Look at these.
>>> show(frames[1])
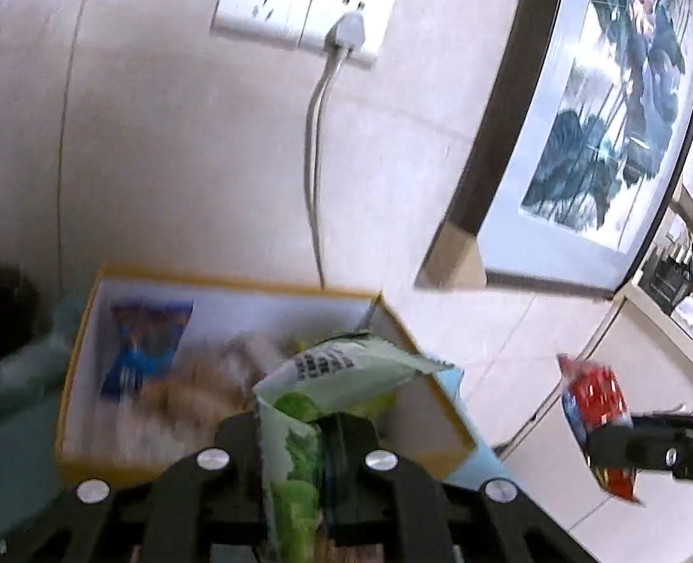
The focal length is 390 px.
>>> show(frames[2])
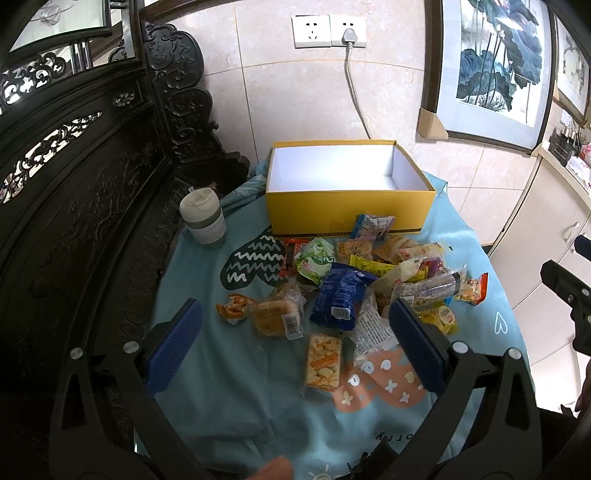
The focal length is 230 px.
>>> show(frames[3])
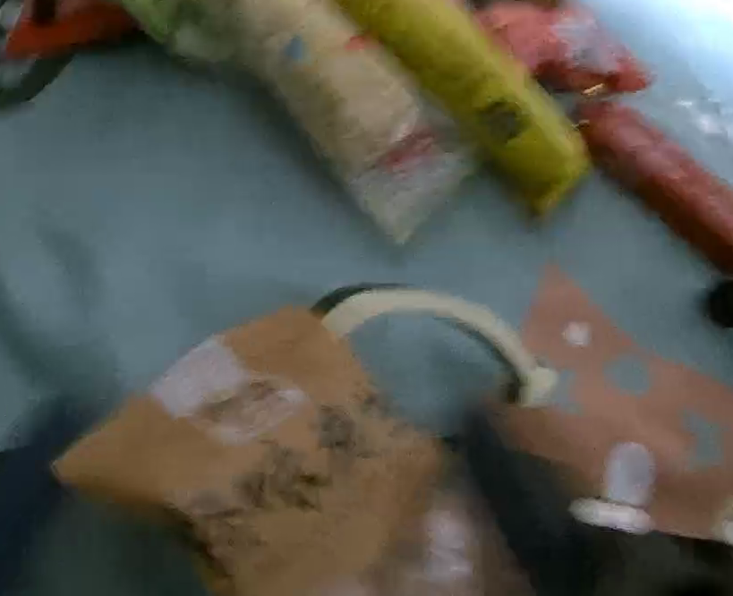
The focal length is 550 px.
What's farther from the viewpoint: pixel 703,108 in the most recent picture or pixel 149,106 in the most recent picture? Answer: pixel 703,108 in the most recent picture
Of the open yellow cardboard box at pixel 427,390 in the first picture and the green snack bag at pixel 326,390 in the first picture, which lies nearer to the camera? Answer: the green snack bag
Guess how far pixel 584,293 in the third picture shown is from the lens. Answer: 153mm
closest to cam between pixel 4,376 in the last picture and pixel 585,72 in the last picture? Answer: pixel 4,376 in the last picture
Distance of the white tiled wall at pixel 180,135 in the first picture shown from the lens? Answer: 339mm
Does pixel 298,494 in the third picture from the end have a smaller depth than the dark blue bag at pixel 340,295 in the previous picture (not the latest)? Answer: yep
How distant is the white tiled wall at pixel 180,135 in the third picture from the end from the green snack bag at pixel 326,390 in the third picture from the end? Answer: 339mm
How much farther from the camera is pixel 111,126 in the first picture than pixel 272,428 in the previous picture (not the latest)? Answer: 82mm
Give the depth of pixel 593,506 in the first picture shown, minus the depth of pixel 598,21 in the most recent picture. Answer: 677mm
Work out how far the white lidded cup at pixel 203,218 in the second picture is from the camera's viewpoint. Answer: 398mm
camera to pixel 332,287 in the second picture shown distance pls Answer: 330mm
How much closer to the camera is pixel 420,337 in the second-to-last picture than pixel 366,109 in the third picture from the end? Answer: 324mm
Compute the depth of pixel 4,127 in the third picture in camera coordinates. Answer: 147mm
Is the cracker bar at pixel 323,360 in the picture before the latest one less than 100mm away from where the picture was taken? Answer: nope
